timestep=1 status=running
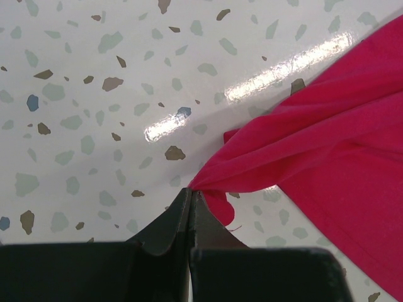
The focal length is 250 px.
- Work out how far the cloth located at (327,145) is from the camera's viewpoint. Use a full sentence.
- From where the picture was taken, the cloth located at (327,145) is about 218 mm away.
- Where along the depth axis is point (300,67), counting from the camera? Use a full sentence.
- The distance between the lens and point (300,67) is 223 mm.
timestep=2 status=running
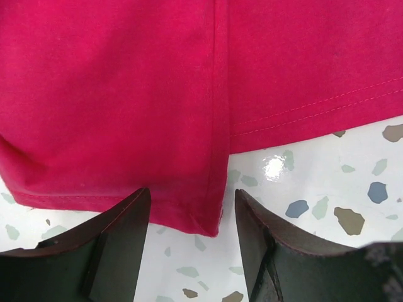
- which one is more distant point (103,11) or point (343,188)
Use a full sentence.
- For point (103,11) versus point (343,188), the deeper object is point (343,188).
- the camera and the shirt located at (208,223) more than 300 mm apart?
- nope
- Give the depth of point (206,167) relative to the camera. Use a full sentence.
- Along the camera's viewing axis, point (206,167) is 149 mm out.
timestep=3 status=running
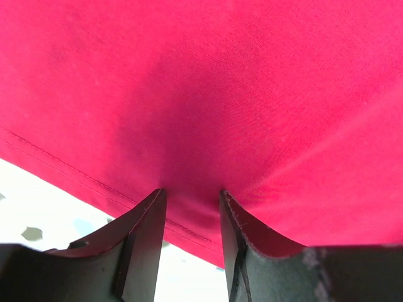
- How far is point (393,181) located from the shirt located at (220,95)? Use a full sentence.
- The actual distance between point (393,181) and the shirt located at (220,95) is close to 111 mm.
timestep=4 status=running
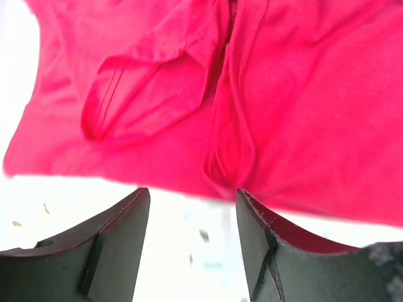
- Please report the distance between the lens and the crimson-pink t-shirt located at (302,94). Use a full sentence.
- Relative to the camera, the crimson-pink t-shirt located at (302,94) sits at a depth of 175 mm.
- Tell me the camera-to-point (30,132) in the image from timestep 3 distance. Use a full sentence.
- Relative to the camera, point (30,132) in the image from timestep 3 sits at a depth of 135 mm.
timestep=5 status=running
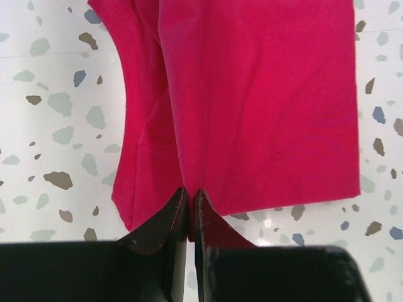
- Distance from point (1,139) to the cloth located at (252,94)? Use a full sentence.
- Measured in 3D, the distance from the cloth located at (252,94) to point (1,139) is 222 mm.
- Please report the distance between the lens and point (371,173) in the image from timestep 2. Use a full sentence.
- From where the picture was taken, point (371,173) in the image from timestep 2 is about 152 mm away.
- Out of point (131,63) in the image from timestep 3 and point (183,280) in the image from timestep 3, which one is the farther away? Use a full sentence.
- Looking at point (131,63) in the image from timestep 3 and point (183,280) in the image from timestep 3, the one further back is point (183,280) in the image from timestep 3.
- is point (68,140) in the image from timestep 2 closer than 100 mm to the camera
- nope
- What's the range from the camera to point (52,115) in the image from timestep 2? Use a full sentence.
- Point (52,115) in the image from timestep 2 is at a depth of 141 mm.
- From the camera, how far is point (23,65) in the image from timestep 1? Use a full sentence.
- Point (23,65) in the image from timestep 1 is at a depth of 229 mm.
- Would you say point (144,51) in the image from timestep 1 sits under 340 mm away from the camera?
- yep
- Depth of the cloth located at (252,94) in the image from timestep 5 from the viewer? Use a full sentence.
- Relative to the camera, the cloth located at (252,94) in the image from timestep 5 sits at a depth of 225 mm.
